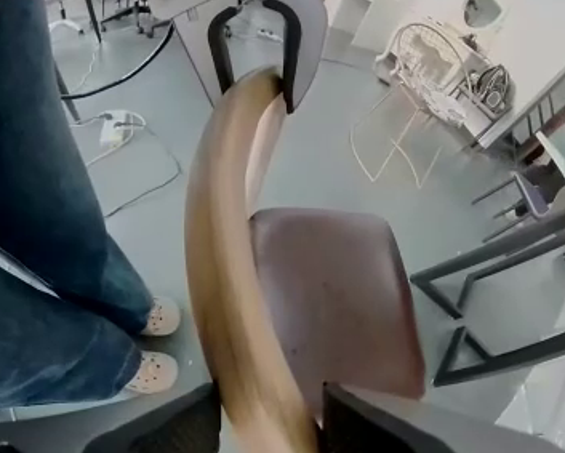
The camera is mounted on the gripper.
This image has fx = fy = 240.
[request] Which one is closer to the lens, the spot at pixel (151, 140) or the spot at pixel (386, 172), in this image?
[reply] The spot at pixel (151, 140)
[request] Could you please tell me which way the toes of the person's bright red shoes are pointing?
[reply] The shoes are pale, not red; they point right.
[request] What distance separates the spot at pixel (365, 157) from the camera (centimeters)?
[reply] Around 133.4 cm
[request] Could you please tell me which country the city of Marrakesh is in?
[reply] Marrakesh is in Morocco.
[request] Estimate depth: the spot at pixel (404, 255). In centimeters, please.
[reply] Around 105.9 cm
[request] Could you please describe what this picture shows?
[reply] A wrist or hand-held camera looks down at a chair with a curved wooden back on a grey floor, with someone standing nearby and other furniture around the room.
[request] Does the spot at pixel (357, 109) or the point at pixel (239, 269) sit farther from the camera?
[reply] The spot at pixel (357, 109)
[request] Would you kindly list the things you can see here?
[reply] A chair, grippers, jeans-clad legs, clogs, cables, a power strip, furniture.
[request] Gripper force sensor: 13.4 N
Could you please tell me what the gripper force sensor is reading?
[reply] 13.4 N
